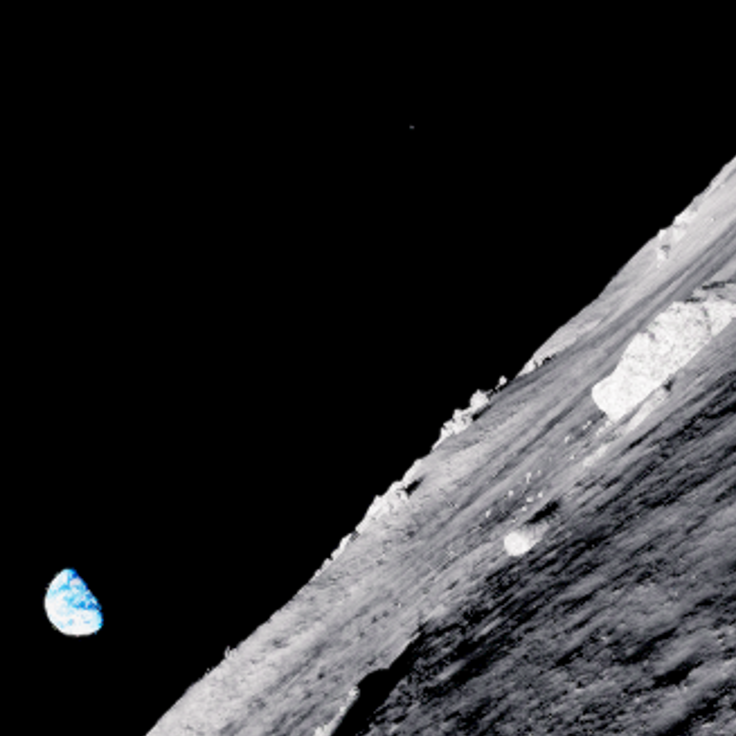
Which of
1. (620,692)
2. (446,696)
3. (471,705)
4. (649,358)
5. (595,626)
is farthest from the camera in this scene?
(649,358)

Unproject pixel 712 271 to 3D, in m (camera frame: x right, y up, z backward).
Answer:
(26.69, 7.44, -53.37)

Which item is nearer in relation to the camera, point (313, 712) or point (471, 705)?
point (471, 705)

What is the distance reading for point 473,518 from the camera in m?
46.1

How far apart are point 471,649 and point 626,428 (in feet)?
41.7

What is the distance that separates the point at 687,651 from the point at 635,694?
0.72 metres

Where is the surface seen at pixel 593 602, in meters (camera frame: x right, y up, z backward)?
(3.70, -3.85, -10.99)

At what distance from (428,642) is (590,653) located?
46.2 ft

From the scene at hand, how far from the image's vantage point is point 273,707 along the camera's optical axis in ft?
164

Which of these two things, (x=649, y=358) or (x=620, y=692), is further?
(x=649, y=358)

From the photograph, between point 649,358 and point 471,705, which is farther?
point 649,358

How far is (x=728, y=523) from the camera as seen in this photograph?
9.13 meters

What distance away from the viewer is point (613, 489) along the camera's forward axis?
18.2 m

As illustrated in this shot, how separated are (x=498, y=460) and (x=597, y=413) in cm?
3386

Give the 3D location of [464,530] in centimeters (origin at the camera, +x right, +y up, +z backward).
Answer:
(632, -1047, -4477)

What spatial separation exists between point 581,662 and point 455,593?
18.8m

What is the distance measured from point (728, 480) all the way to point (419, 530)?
64.8 meters

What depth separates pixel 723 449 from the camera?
1257 centimetres

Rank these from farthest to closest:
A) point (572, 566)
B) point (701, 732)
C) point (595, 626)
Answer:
point (572, 566), point (595, 626), point (701, 732)

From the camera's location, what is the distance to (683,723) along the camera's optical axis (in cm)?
562

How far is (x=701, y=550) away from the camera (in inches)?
358

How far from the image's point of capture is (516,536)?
22.2 meters

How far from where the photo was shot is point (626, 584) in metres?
10.4
